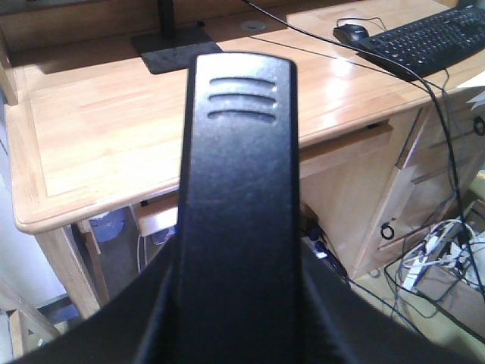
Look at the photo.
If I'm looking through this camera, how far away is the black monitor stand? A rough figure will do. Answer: 847 millimeters
